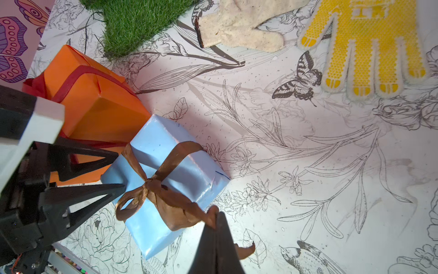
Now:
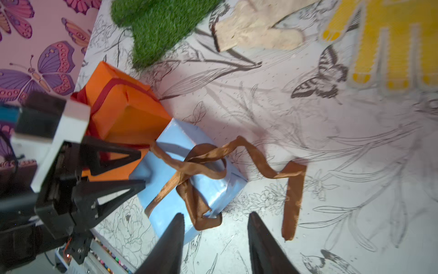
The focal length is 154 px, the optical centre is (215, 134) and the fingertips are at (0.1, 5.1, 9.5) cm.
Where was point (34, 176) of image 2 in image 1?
out of view
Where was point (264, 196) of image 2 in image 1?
[246, 193]
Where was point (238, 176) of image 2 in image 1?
[222, 174]
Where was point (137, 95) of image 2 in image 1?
[111, 87]
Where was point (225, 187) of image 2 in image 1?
[210, 185]
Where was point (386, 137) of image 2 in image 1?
[352, 136]
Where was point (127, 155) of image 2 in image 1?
[103, 158]
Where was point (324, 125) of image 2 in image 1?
[301, 125]
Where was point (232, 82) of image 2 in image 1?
[215, 79]
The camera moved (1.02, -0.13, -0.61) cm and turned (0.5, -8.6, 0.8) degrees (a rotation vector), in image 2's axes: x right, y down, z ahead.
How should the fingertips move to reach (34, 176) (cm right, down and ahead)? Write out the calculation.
In image 1: out of view, so can't triangulate
Estimated depth ≈ 15.7 cm
Right of the camera ≈ -18.4 cm
Down from the camera ≈ 4.1 cm
Offset = (right, down, depth) - fingertips = (-18.4, 4.1, 15.7) - (0.1, 5.1, 9.5) = (-18.5, -1.0, 6.2) cm
Between the fingers? no
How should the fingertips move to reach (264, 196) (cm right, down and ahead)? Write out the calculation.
In image 1: (246, 193)
Lens distortion: small
Corrected for the turn = (246, 193) rotated by (-0.5, 8.6, -0.8) degrees = (272, 197)
Shift in x = 272 - 264 = 8 px, too small to triangulate
Estimated depth ≈ 24.2 cm
Right of the camera ≈ 7.8 cm
Down from the camera ≈ 9.1 cm
Offset = (right, down, depth) - fingertips = (7.8, 9.1, 24.2) - (0.1, 5.1, 9.5) = (7.7, 4.0, 14.7) cm
Between the fingers? no
